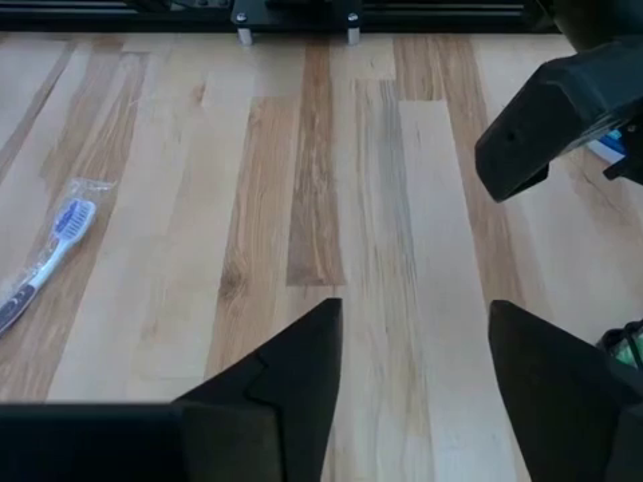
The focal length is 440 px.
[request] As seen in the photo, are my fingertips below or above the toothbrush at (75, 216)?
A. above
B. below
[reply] B. below
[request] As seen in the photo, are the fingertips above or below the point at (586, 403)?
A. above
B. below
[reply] A. above
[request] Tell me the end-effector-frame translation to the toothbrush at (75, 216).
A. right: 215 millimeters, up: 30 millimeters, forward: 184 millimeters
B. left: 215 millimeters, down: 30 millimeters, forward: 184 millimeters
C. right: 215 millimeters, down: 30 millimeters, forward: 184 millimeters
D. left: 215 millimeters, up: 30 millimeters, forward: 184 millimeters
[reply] B. left: 215 millimeters, down: 30 millimeters, forward: 184 millimeters
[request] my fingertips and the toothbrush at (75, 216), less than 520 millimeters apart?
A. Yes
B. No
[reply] A. Yes
